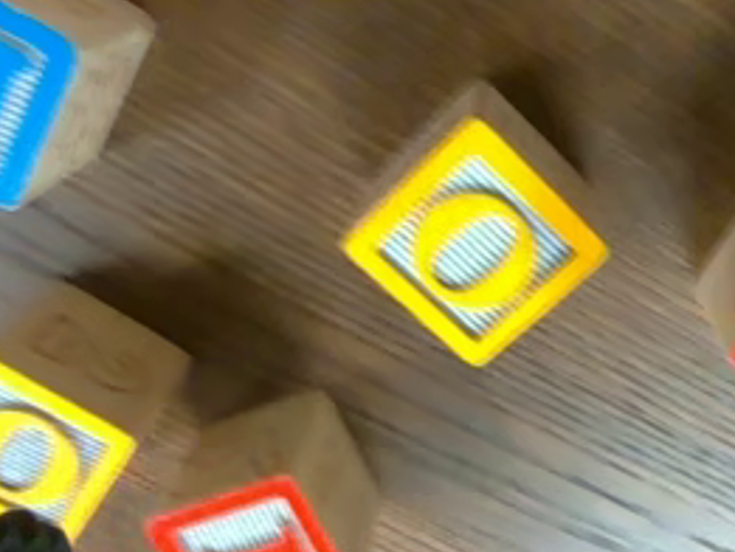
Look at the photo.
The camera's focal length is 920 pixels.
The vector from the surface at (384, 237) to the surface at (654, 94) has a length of 5.6 centimeters.
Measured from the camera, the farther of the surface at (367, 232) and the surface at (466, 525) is the surface at (466, 525).
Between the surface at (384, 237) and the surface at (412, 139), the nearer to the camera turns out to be the surface at (384, 237).
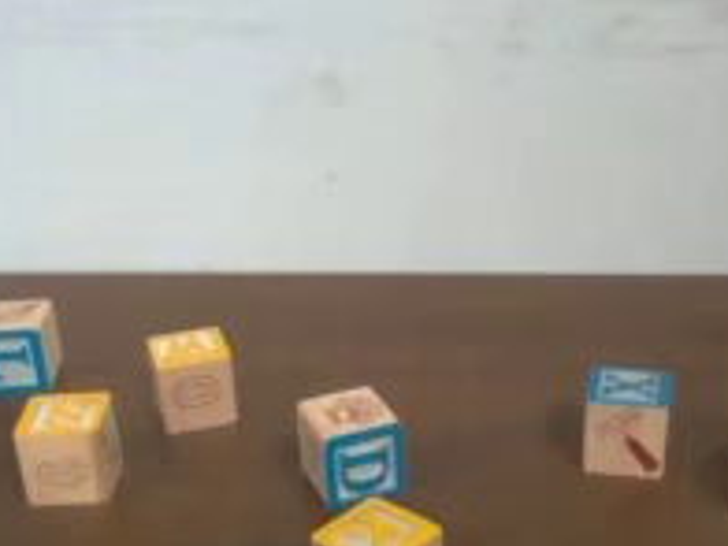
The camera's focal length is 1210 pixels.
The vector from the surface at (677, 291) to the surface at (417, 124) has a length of 15.4 centimeters.
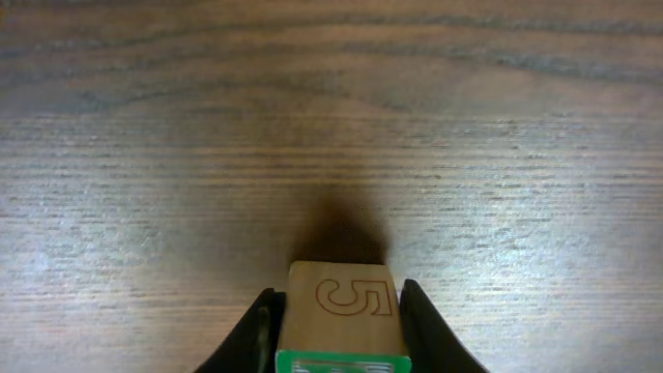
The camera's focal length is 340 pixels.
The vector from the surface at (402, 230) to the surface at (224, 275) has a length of 5.5 centimeters.
